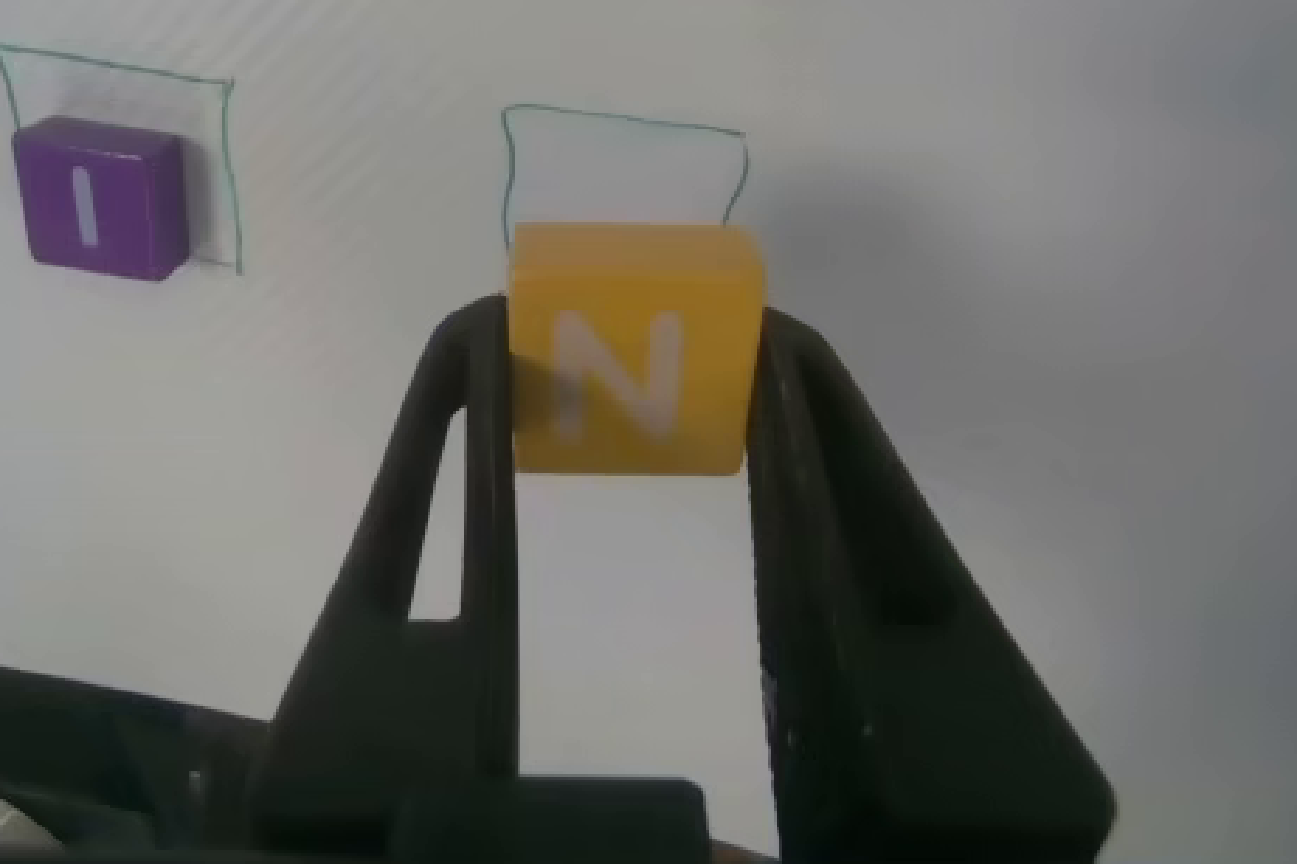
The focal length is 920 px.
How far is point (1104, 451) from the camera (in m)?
0.207
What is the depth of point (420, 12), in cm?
17.9
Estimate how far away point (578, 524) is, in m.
0.236
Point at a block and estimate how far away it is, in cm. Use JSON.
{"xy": [637, 296], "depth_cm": 10.8}
